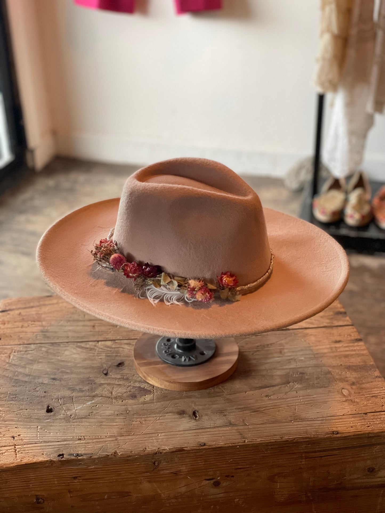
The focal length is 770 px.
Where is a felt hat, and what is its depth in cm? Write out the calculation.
Location: (191, 255)
Endpoints: (39, 245), (347, 271)
Size in pixels = sqrt((347 - 39)^2 + (271 - 245)^2) = 309 px
Actual size ≈ 38.4 cm
Depth = focal length * actual size / size in pixels = 770 * 38.4 / 309 = 95.7 cm
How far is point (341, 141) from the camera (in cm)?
173.2
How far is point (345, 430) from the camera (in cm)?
99.0
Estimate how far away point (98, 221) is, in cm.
111.8
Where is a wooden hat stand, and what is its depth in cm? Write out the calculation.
Location: (185, 361)
Endpoints: (133, 360), (237, 362)
Size in pixels = sqrt((237 - 133)^2 + (362 - 360)^2) = 104 px
Actual size ≈ 14.4 cm
Depth = focal length * actual size / size in pixels = 770 * 14.4 / 104 = 106.6 cm
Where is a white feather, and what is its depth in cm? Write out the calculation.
Location: (164, 295)
Endpoints: (140, 292), (195, 300)
Size in pixels = sqrt((195 - 140)^2 + (300 - 292)^2) = 56 px
Actual size ≈ 7.0 cm
Depth = focal length * actual size / size in pixels = 770 * 7.0 / 56 = 96.2 cm
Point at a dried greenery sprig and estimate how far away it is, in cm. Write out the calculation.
Location: (162, 279)
Endpoints: (94, 258), (238, 300)
Size in pixels = sqrt((238 - 94)^2 + (300 - 258)^2) = 150 px
Actual size ≈ 18.6 cm
Depth = focal length * actual size / size in pixels = 770 * 18.6 / 150 = 95.5 cm
